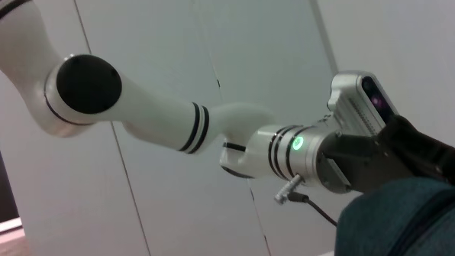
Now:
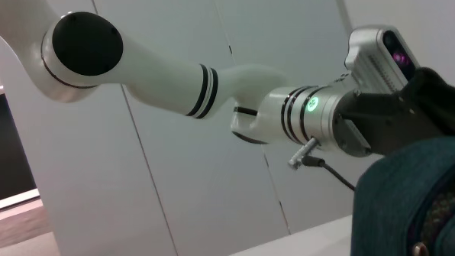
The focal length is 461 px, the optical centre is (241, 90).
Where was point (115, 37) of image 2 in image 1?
[115, 78]
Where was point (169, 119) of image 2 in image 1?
[157, 152]
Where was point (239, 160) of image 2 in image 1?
[225, 194]
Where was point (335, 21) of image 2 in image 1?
[320, 60]
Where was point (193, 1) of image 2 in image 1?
[184, 37]
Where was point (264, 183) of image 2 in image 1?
[249, 218]
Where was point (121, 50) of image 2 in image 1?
[120, 90]
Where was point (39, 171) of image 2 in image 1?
[23, 199]
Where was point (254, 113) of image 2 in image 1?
[242, 149]
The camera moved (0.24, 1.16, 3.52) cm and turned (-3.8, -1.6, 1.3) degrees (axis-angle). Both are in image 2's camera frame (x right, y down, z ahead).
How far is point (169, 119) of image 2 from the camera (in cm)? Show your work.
Match in image 1: (157, 152)
Lens distortion: small
Without the rotation = (157, 152) rotated by (3.8, 1.6, -1.3) degrees = (172, 123)
Disparity in y = 123 − 119 = 4 px, too small to triangulate
Depth by eye ≈ 138.7 cm
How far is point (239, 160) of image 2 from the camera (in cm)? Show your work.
Match in image 1: (225, 194)
Lens distortion: small
Without the rotation = (225, 194) rotated by (3.8, 1.6, -1.3) degrees = (240, 162)
Disparity in y = 162 − 160 = 2 px, too small to triangulate
Depth by eye ≈ 137.3 cm
